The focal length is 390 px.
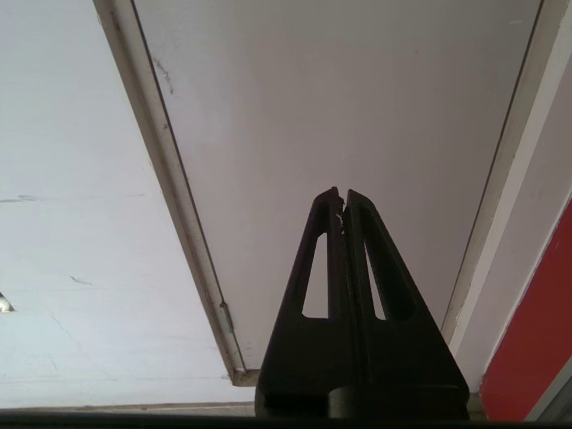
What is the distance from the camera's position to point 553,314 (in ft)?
2.148

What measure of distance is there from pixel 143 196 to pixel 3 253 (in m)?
0.329

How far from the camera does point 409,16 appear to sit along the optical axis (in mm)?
484

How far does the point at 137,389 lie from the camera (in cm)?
108.4

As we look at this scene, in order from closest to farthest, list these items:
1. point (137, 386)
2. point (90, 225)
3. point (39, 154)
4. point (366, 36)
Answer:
point (366, 36) → point (39, 154) → point (90, 225) → point (137, 386)

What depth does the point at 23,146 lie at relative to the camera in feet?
1.954

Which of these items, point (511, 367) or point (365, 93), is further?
point (511, 367)

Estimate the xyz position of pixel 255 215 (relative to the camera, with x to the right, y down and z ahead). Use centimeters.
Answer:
(-5.3, 0.2, 70.2)

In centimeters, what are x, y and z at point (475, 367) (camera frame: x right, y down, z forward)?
(48.5, 39.0, 95.1)

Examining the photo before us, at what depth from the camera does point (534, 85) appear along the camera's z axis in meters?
0.526

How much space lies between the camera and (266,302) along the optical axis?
2.832ft

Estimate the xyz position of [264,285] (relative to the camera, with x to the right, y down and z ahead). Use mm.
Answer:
(-43, 151, 828)

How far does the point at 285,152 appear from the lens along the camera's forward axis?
61.6 cm

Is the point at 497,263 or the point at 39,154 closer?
the point at 39,154

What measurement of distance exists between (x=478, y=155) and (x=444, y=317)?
1.443 feet

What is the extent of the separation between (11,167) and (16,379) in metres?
0.753

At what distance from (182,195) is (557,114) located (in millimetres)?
591

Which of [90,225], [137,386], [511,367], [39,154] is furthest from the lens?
[137,386]

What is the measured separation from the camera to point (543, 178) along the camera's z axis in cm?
58.6

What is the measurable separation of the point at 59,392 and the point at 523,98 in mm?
1318

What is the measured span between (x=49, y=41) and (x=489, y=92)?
23.18 inches

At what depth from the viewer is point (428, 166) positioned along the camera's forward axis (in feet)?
2.040
